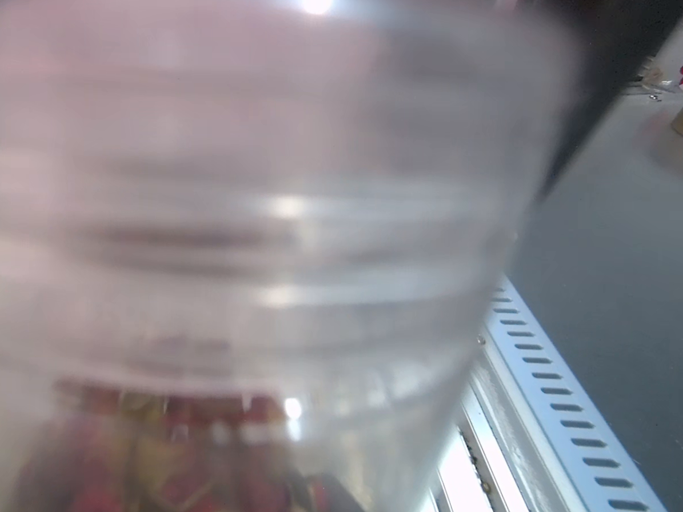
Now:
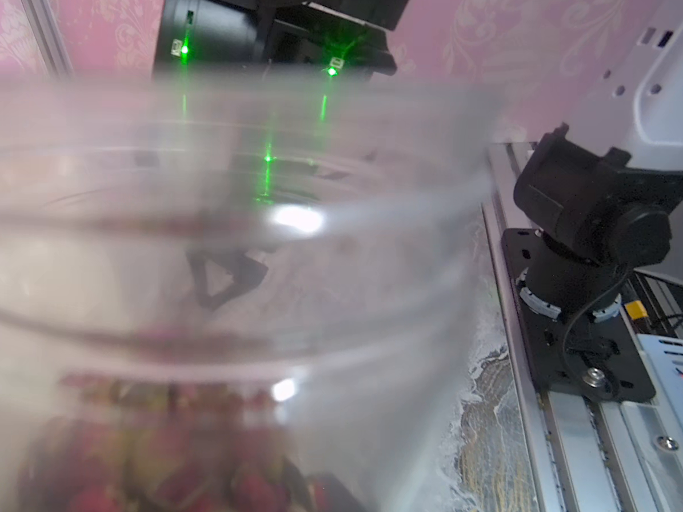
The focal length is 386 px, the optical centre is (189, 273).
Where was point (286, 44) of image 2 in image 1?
out of view
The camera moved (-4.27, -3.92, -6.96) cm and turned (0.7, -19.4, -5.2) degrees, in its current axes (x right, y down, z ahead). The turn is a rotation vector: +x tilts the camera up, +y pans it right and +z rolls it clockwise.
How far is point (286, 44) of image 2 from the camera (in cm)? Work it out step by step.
Same point in image 1: out of view, so can't triangulate
Estimated depth ≈ 21.5 cm
